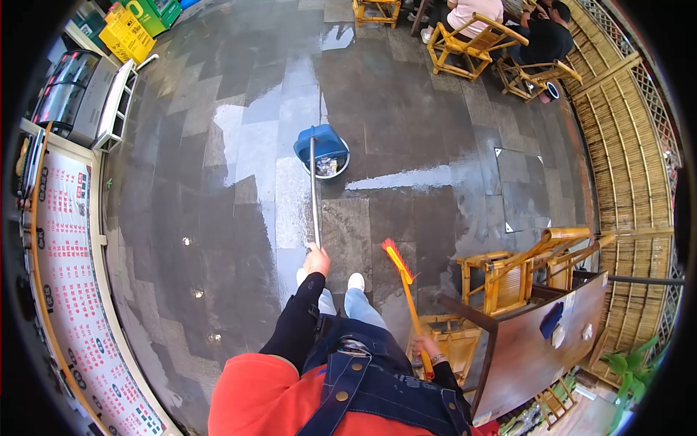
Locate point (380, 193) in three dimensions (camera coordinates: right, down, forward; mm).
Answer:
(187, -164, 1434)

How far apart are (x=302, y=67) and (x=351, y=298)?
67.99 inches

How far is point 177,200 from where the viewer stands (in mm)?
1313

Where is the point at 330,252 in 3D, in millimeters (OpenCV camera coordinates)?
(-128, 212, 1384)

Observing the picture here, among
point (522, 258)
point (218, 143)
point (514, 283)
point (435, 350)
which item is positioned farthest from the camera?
point (218, 143)

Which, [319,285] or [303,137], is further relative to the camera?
[303,137]

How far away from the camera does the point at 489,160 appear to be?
1514 millimetres

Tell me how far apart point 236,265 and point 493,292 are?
160.7cm

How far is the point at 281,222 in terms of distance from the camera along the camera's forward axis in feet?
4.499

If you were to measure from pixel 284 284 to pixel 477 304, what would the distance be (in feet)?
4.256

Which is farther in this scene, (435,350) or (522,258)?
(522,258)

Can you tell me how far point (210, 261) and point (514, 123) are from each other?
2.833m

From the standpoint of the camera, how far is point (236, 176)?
4.454ft

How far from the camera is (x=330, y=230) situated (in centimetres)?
138.5

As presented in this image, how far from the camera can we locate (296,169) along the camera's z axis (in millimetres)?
1401

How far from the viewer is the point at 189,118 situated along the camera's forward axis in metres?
1.347

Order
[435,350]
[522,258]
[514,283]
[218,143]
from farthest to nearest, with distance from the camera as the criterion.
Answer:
[218,143]
[514,283]
[522,258]
[435,350]

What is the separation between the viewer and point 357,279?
4.389ft

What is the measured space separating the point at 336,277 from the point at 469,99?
178.1cm

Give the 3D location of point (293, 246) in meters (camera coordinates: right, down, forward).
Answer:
(-0.364, 0.171, 1.370)

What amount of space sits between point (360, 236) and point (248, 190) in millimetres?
801

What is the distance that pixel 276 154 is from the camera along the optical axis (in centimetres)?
139.2

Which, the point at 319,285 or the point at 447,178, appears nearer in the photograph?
the point at 319,285
